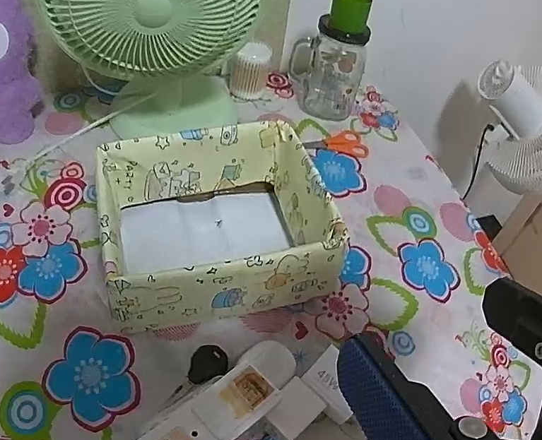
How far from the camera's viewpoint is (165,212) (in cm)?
45.0

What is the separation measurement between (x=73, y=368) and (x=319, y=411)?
21.2cm

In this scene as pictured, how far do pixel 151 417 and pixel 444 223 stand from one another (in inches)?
16.24

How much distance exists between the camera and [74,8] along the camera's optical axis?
319 millimetres

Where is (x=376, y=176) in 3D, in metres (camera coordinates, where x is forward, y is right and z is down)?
(0.561, 0.142, -0.055)

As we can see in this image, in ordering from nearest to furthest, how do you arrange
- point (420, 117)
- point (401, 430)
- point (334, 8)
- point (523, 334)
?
1. point (401, 430)
2. point (523, 334)
3. point (334, 8)
4. point (420, 117)

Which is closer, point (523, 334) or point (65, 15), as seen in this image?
point (523, 334)

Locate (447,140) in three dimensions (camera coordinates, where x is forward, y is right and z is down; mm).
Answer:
(1038, 461, -193)

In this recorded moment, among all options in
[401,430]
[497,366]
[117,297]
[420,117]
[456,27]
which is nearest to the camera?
[401,430]

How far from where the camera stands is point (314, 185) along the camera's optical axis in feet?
1.296

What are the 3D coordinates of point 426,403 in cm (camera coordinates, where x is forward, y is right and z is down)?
(8.7, 3.7, 4.0)

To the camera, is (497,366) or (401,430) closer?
(401,430)

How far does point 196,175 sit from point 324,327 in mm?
199

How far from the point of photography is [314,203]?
397 millimetres

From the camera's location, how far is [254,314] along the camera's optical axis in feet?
1.329

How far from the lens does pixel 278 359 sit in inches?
14.22

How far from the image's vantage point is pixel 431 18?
72.2 cm

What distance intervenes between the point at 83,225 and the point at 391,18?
61.5 cm

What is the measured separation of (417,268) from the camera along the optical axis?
476 millimetres

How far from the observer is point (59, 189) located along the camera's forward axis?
1.493ft

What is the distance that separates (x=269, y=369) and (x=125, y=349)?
0.418 feet

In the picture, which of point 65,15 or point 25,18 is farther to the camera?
point 25,18

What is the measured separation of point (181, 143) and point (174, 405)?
0.238 m
